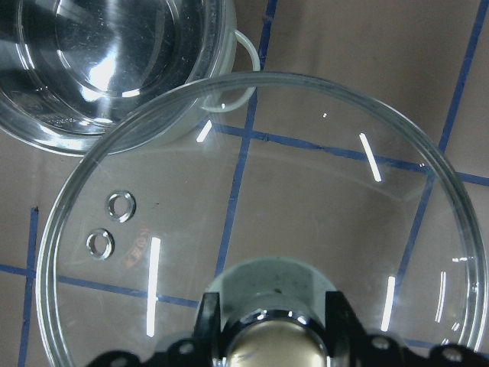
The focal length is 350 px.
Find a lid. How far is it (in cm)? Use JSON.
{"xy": [315, 175], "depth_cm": 44.0}
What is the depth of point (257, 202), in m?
0.447
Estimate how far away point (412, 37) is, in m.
0.407
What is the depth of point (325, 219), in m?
0.452
